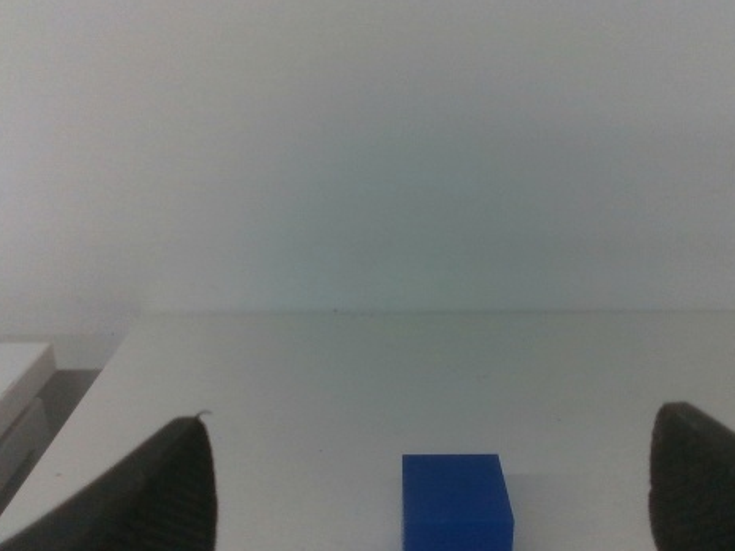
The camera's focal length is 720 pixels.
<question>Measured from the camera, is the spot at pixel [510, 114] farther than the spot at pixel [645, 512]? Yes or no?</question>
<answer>Yes</answer>
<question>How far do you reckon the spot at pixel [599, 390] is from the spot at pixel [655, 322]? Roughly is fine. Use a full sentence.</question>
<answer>distance from the spot at pixel [599, 390] to the spot at pixel [655, 322] is roughly 5 inches</answer>
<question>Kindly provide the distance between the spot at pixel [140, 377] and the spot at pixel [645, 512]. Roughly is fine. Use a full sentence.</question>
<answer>The distance separating the spot at pixel [140, 377] and the spot at pixel [645, 512] is roughly 15 inches.</answer>
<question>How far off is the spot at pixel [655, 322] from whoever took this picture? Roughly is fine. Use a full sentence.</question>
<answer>The spot at pixel [655, 322] appears at a camera distance of 24 inches.</answer>
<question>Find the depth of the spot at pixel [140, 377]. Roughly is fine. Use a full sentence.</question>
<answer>The distance between the lens and the spot at pixel [140, 377] is 22 inches.</answer>
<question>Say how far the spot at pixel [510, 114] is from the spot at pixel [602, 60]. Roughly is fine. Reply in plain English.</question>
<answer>Straight-line distance, the spot at pixel [510, 114] to the spot at pixel [602, 60]: 3 inches.</answer>
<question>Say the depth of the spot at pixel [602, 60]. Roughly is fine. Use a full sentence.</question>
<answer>The depth at the spot at pixel [602, 60] is 22 inches.</answer>
